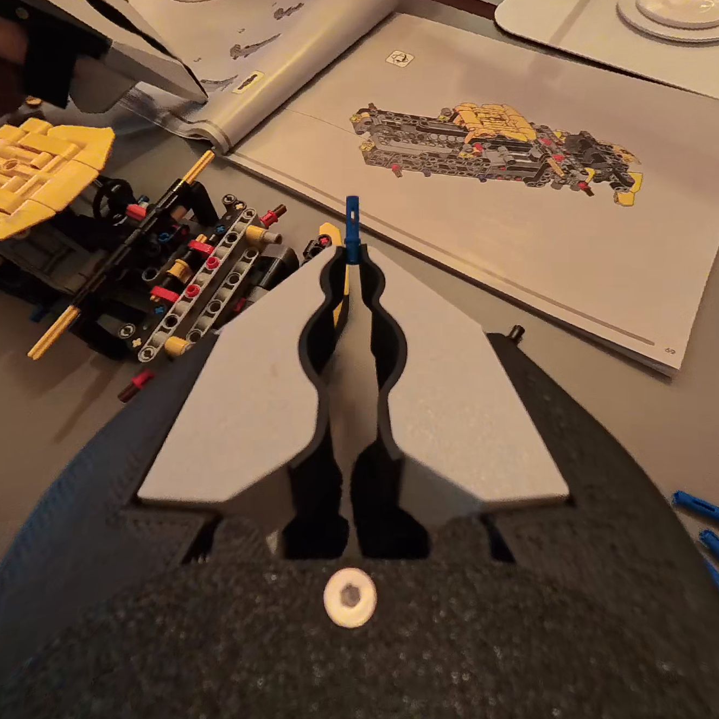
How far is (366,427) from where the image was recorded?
188 millimetres

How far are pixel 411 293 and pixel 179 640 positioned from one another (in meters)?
0.079

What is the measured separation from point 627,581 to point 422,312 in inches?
2.37

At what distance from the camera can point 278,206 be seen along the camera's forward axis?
9.39 inches

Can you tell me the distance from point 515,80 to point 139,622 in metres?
0.328

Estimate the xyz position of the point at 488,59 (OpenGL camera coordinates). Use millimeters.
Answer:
(89, 209, -274)

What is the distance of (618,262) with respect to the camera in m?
0.208

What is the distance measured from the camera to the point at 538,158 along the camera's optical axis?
23.7 cm

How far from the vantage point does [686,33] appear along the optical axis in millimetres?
264

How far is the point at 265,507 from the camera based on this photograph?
7.1cm

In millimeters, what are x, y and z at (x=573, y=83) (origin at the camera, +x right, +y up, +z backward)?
(139, 181, -260)

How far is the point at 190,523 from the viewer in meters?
0.065

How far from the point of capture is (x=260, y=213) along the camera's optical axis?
0.779 feet

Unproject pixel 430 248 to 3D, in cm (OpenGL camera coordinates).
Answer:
(3.6, 5.9, -21.8)

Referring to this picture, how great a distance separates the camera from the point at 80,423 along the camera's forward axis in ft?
0.644

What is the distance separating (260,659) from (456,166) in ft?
0.808
